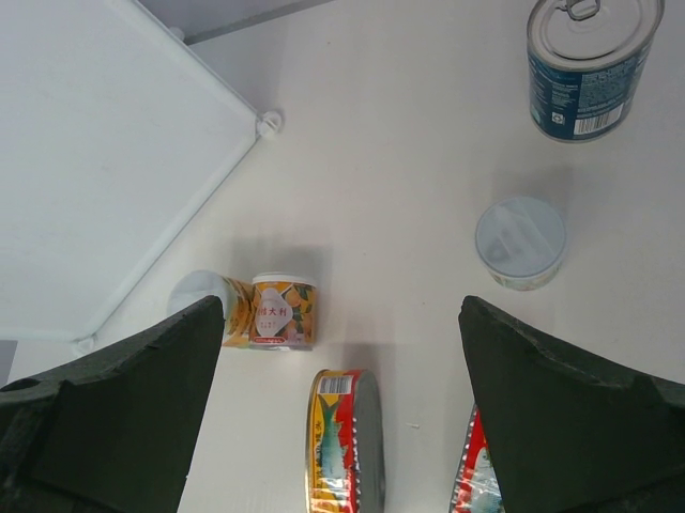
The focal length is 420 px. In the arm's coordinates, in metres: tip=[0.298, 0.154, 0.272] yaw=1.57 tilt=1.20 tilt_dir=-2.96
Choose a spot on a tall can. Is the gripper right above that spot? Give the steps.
Tall can: at (589, 45)
Spot straight below the gripper: (463, 344)
Error right in the image ~ 0.122 m
Error up in the image ~ 0.202 m
Image right, in the arm's axes = (cos(yaw), sin(yaw)) = (cos(1.57), sin(1.57)) = (0.001, 1.000)
Image up, in the arm's axes = (-sin(yaw), cos(yaw)) = (-1.000, 0.001)
Move = error right * image right + error up * image up = 0.122 * (0.001, 1.000) + 0.202 * (-1.000, 0.001) = (-0.202, 0.122) m
Goal = tip + move = (0.298, 0.154) + (-0.202, 0.122) = (0.096, 0.276) m
Length of the move = sqrt((-0.202)**2 + 0.122**2) = 0.236 m
Lined up (within 0.02 m)? 0.236 >= 0.02, so no
